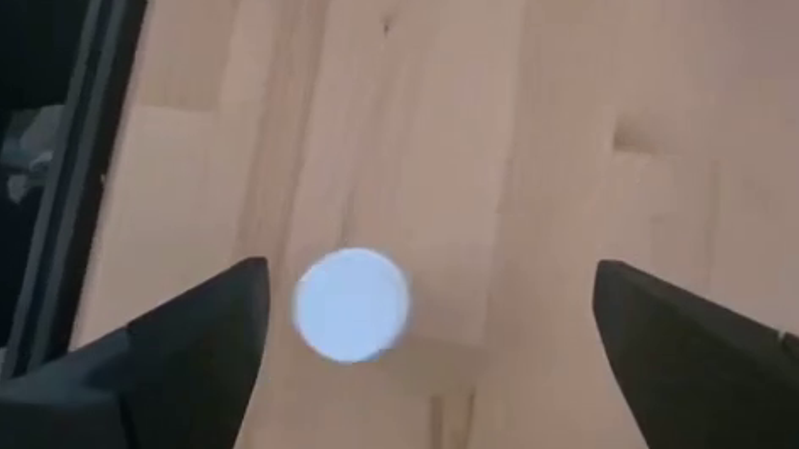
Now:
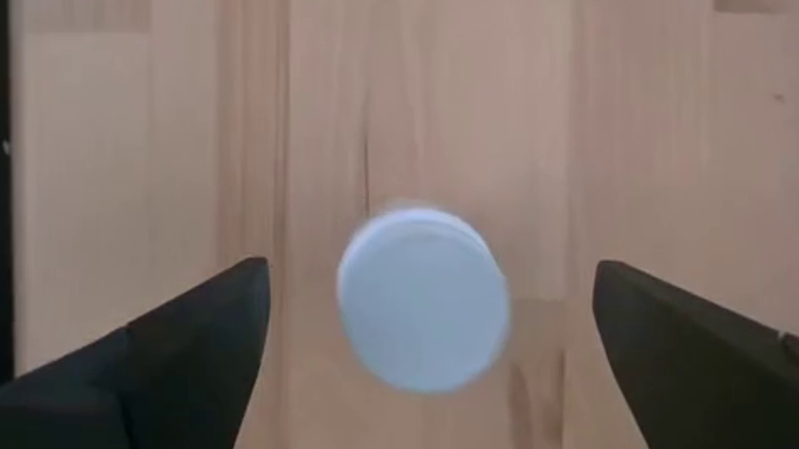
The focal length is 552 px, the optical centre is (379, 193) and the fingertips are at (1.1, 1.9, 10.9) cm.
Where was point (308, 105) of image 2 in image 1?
[311, 183]
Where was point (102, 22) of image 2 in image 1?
[185, 103]
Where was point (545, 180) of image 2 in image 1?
[476, 253]
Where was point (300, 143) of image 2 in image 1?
[301, 209]
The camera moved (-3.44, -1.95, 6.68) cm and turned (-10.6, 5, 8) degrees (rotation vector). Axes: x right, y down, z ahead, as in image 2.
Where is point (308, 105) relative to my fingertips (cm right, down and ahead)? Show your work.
Match in image 1: (311, 183)
Lens distortion: small
Corrected for the turn = (311, 183) rotated by (10.6, -5, -8) degrees = (252, 92)
Parallax in x = 252 - 308 = -56 px
Pixels from centre = 252 - 379 = -127 px
Depth = (focal length * move right - pixels from centre * move ahead) / parallax = (552 * (-3.44) - (-127) * 6.68) / (-56) = (-1898.88 - (-848.36)) / (-56) = -1050.52 / (-56) = 18.8 cm
Right of the camera = (x - centre x) * depth / focal length = (308 - 379) * 18.8 / 552 = -2.4 cm
Down from the camera = (y - centre y) * depth / focal length = (105 - 193) * 18.8 / 552 = -3.0 cm
From the fingertips = (right, down, depth) - fingertips = (-2.4, -3.0, 18.8) - (1.1, 1.9, 10.9) = (-3.5, -4.9, 7.9) cm
If I closed now, would that point be between the fingertips? no
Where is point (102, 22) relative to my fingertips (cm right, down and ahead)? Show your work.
Match in image 1: (185, 103)
Lens distortion: small
Corrected for the turn = (185, 103) rotated by (10.6, -5, -8) degrees = (99, 23)
Parallax in x = 99 - 102 = -3 px, too small to triangulate
Estimated depth ≈ 18.6 cm
Right of the camera = (x - centre x) * depth / focal length = (102 - 379) * 18.6 / 552 = -9.3 cm
Down from the camera = (y - centre y) * depth / focal length = (22 - 193) * 18.6 / 552 = -5.8 cm
From the fingertips = (right, down, depth) - fingertips = (-9.3, -5.8, 18.6) - (1.1, 1.9, 10.9) = (-10.4, -7.7, 7.7) cm
If I closed now, would that point be between the fingertips? no
